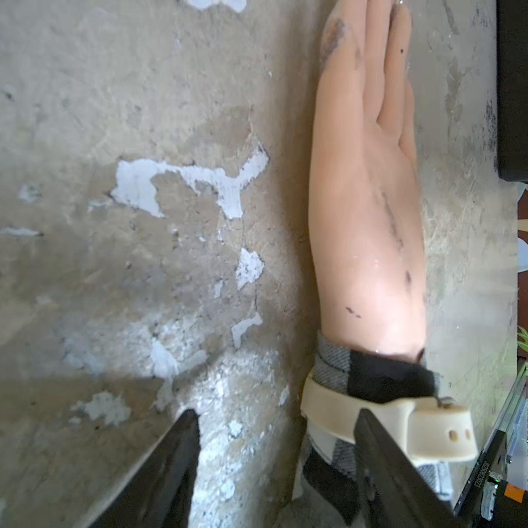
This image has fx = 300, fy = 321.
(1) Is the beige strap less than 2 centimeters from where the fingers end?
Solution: No
